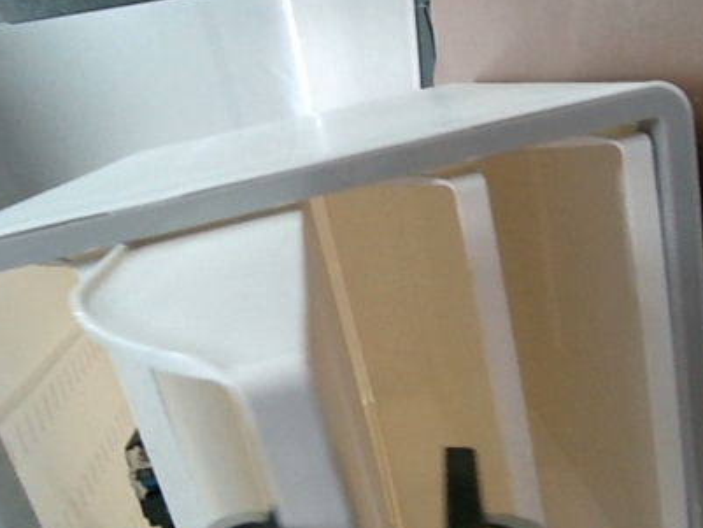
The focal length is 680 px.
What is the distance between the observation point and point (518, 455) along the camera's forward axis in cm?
27.1

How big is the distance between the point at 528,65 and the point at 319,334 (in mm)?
327

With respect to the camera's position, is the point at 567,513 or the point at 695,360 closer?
the point at 695,360

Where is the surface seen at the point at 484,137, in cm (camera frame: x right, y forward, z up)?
(4.7, 23.3, 4.4)

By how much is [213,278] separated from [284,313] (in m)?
0.044

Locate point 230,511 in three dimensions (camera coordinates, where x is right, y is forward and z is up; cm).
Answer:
(-4.5, 26.5, -9.4)

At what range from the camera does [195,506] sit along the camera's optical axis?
0.269 metres

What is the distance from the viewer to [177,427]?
258 mm

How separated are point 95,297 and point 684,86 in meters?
0.223

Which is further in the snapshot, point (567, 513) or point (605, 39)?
point (567, 513)

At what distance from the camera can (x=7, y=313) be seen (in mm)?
307

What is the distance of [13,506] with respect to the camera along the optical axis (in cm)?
27.1

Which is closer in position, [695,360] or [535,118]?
[535,118]

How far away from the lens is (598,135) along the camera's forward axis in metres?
0.247

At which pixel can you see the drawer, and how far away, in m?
(686, 349), 0.261 m

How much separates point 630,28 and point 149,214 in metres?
0.215

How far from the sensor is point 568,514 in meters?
0.422

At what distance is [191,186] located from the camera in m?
0.246
